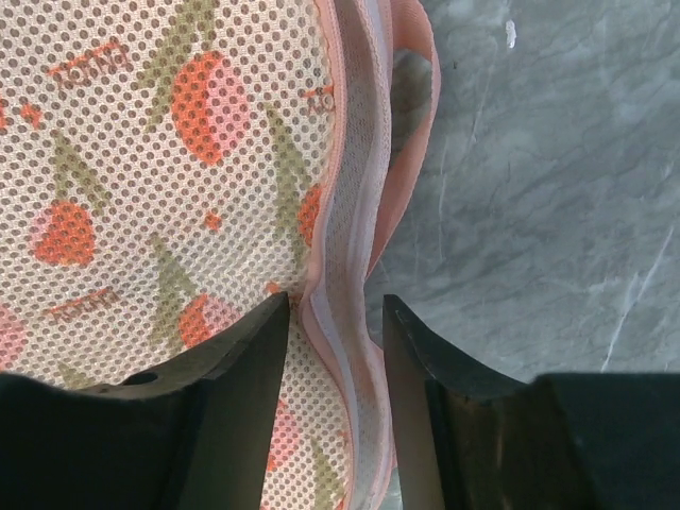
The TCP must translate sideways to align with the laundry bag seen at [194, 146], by 0.040 m to the left.
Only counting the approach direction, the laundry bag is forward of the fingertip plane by 0.021 m.
